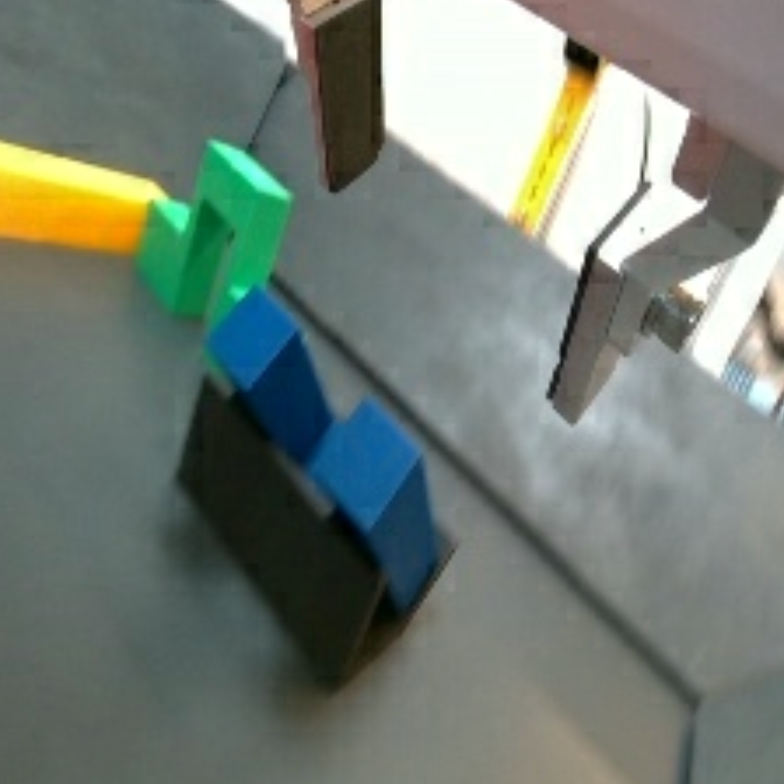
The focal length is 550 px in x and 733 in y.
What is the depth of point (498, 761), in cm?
25.2
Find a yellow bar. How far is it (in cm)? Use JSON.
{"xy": [22, 194], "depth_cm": 36.1}
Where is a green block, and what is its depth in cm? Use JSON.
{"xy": [201, 260], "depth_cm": 40.3}
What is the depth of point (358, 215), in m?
0.579
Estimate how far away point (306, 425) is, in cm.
26.8
